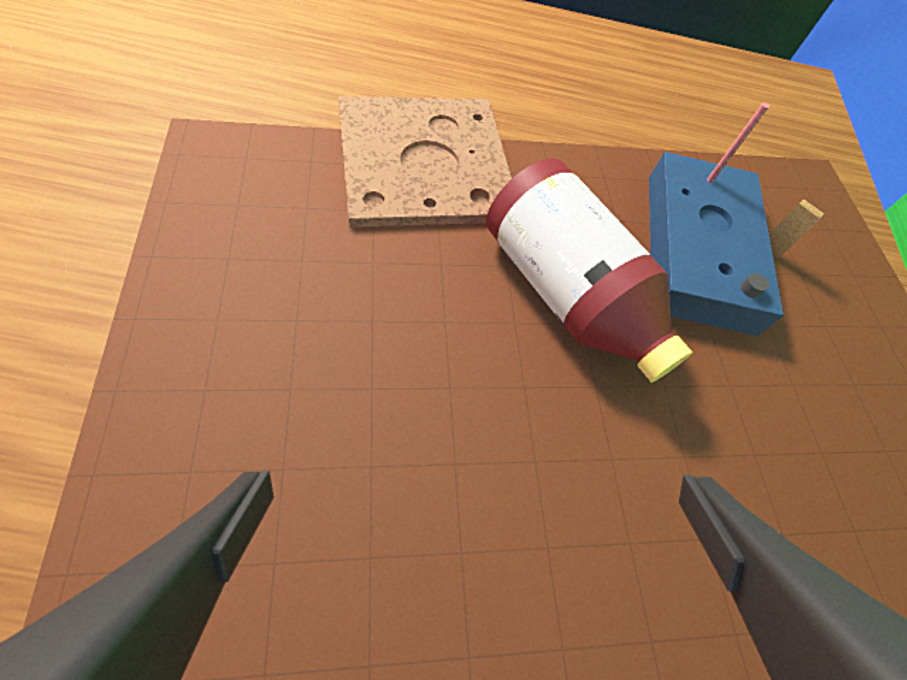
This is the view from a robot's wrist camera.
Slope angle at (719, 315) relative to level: 90°
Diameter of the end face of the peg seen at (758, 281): 0.015m
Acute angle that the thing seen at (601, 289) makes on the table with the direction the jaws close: 57°
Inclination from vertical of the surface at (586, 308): 24°
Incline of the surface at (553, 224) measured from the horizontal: 36°
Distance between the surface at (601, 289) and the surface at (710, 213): 0.167m
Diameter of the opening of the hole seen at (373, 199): 0.016m
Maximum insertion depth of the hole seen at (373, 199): 0.005m
